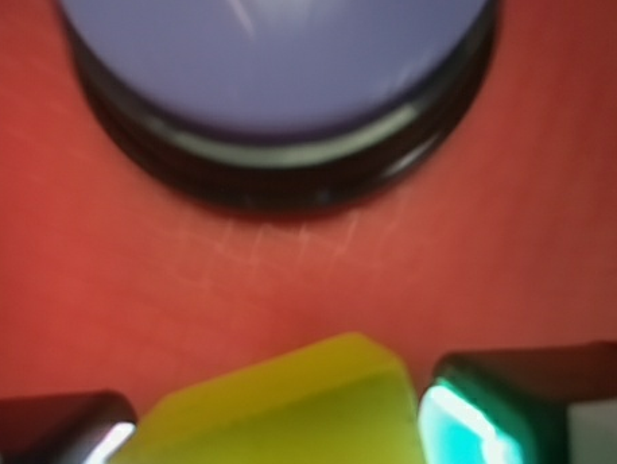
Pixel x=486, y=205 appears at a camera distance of 10 cm.
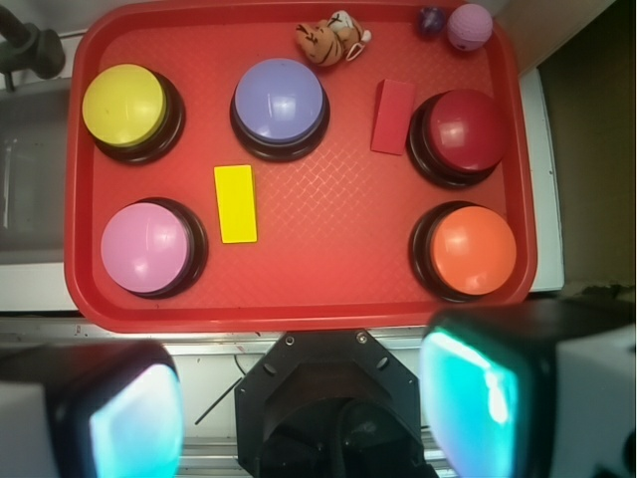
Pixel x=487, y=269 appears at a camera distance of 25 cm.
